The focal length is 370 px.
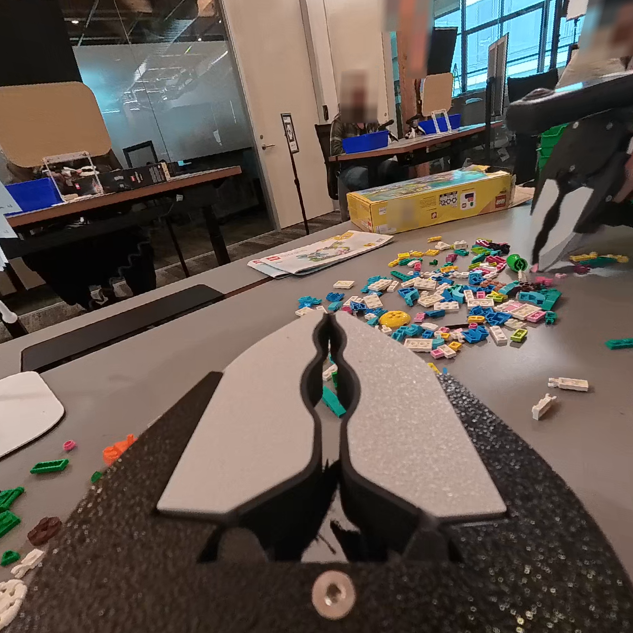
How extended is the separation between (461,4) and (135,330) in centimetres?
657.5

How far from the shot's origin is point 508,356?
279 millimetres

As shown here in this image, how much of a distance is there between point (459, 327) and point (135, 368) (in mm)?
329

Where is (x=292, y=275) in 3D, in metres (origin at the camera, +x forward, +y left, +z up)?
(0.567, 0.035, 0.059)

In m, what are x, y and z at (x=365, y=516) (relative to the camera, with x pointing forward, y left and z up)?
(0.070, -0.010, -0.041)

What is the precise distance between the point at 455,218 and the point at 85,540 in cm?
72.1

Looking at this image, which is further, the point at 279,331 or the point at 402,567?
the point at 279,331

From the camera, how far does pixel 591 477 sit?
17.6cm

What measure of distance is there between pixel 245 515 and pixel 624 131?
0.43 metres

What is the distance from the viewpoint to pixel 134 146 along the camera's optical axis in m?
2.55

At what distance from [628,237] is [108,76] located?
404.6cm

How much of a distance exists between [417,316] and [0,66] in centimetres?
160.5

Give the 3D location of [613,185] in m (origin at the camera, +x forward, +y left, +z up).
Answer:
(0.333, -0.273, 0.117)

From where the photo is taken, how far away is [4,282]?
323.9cm

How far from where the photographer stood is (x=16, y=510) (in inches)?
9.30

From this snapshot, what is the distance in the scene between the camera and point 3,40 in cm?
121.8

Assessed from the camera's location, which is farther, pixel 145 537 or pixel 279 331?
pixel 279 331

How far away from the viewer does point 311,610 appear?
0.150 feet

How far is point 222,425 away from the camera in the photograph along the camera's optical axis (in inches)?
3.12

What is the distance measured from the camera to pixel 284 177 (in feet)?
14.54
